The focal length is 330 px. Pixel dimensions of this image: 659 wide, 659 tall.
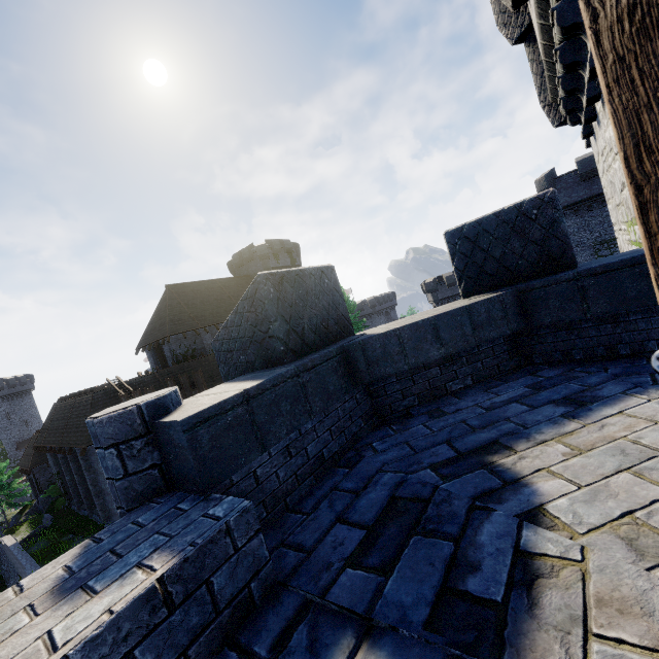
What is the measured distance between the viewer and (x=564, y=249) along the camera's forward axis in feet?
12.8

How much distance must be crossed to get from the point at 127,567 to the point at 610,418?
132 inches

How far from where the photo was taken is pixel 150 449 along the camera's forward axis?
2.42 meters

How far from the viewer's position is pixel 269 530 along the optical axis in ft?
8.12

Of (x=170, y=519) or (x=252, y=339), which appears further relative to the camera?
(x=252, y=339)

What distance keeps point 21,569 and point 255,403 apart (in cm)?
3320

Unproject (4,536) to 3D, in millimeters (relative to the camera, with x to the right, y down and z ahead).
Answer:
(-28407, 18143, 28812)

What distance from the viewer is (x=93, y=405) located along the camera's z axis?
930 inches

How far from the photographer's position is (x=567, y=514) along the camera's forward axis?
1.77 metres

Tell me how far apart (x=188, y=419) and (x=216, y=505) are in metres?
0.57

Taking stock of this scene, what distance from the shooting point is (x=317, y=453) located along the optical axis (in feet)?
10.0

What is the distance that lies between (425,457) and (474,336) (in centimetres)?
173

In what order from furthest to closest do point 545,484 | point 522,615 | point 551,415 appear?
point 551,415 > point 545,484 > point 522,615

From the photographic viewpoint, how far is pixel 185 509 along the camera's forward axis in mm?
2094

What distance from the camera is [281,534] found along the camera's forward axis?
238 centimetres

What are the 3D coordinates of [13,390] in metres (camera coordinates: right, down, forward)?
(-57.56, 11.17, 60.09)

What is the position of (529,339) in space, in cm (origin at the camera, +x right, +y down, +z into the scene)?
(251, 12, 414)

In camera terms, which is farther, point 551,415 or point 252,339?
point 252,339

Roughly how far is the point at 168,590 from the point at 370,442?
90.4 inches

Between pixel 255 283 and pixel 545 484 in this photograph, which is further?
pixel 255 283

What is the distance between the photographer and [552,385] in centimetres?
348

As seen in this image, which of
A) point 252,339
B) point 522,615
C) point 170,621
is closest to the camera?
point 522,615

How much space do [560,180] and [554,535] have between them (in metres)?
38.5
